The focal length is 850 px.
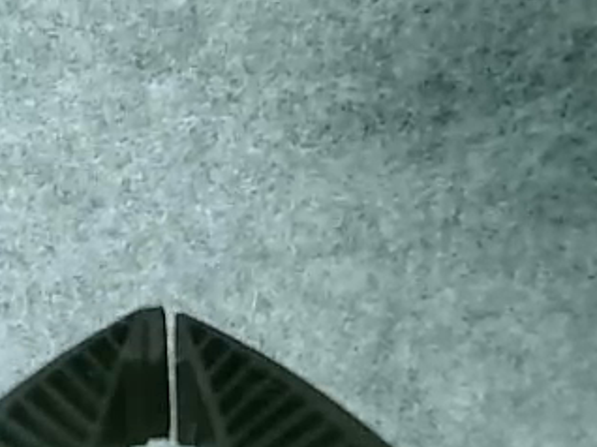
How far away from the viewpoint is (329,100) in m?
0.182

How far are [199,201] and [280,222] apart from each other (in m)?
0.019

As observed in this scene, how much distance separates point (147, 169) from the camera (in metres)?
0.190

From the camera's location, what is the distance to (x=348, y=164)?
18.4 cm

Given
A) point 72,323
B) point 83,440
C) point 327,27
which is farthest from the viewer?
point 72,323

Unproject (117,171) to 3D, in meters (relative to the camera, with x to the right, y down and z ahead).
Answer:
(-0.041, -0.012, 0.191)

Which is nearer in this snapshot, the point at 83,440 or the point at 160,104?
the point at 83,440

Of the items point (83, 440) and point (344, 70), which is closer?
point (83, 440)

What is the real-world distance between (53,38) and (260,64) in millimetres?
48

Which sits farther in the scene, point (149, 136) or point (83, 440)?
point (149, 136)

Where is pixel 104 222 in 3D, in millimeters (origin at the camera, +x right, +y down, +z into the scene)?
(-45, 0, 194)

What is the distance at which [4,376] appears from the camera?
0.204 meters

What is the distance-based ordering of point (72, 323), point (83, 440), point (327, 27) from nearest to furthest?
point (83, 440) < point (327, 27) < point (72, 323)

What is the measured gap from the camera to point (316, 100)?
182 millimetres

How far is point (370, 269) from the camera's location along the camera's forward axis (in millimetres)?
188

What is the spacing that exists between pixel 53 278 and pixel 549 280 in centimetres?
11.1

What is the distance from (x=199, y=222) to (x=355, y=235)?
0.035m

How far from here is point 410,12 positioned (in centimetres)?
17.7

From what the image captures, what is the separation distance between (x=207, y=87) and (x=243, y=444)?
102 millimetres

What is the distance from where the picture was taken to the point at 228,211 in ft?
0.621

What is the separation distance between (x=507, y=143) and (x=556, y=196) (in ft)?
0.048

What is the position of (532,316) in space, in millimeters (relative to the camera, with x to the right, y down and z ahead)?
(49, 19, 185)

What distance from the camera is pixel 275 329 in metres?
0.193
